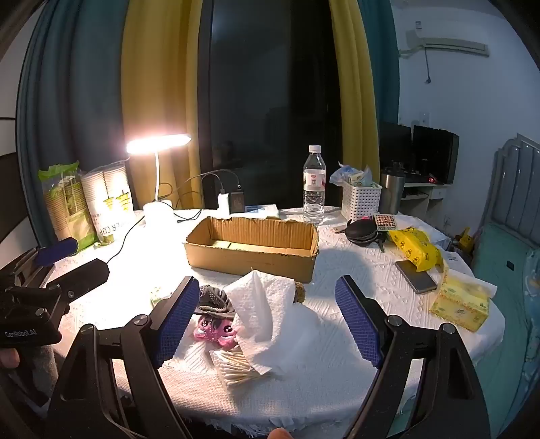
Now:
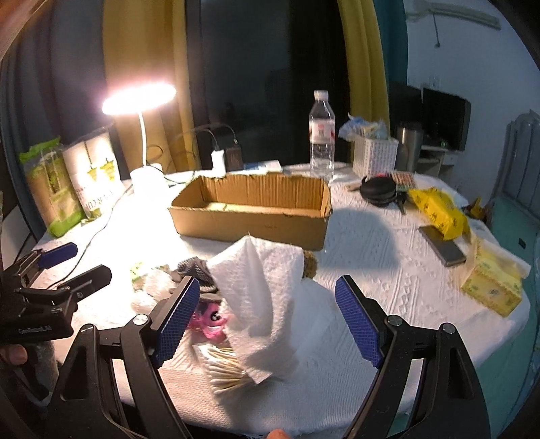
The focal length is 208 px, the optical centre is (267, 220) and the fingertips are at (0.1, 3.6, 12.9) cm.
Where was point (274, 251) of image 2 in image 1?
[274, 281]
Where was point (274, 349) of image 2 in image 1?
[274, 350]
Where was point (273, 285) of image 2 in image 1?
[272, 305]
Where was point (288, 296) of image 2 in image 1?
[283, 313]
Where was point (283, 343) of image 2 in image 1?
[280, 346]
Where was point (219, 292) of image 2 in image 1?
[231, 311]
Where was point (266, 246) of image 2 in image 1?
[268, 278]
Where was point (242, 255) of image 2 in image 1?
[251, 283]
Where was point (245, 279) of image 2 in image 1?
[253, 301]
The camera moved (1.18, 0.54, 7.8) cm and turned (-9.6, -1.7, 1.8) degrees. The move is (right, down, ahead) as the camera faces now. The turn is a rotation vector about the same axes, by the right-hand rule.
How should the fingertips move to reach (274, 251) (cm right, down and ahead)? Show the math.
Match in image 1: (274, 281)
Lens distortion: small
Corrected for the turn = (274, 281) rotated by (9.6, 1.7, -1.8) degrees = (281, 244)
Parallax in x = 281 - 274 = 7 px, too small to triangulate
Estimated depth ~ 19.1 cm
Right of the camera = (x - centre x) * depth / focal length = (274 - 267) * 19.1 / 208 = 0.6 cm
Down from the camera = (y - centre y) * depth / focal length = (251 - 220) * 19.1 / 208 = 2.8 cm
Offset = (right, down, depth) - fingertips = (0.6, 2.8, 19.1) - (0.1, 3.6, 12.9) = (0.5, -0.8, 6.2) cm
Between the fingers? no
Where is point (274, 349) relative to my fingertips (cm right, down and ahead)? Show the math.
Match in image 1: (274, 350)
Lens distortion: too large to triangulate
Estimated depth ~ 15.2 cm
Right of the camera ~ 0.6 cm
Down from the camera ~ 10.9 cm
Offset = (right, down, depth) - fingertips = (0.6, 10.9, 15.2) - (0.1, 3.6, 12.9) = (0.5, 7.3, 2.3) cm
Between the fingers? no
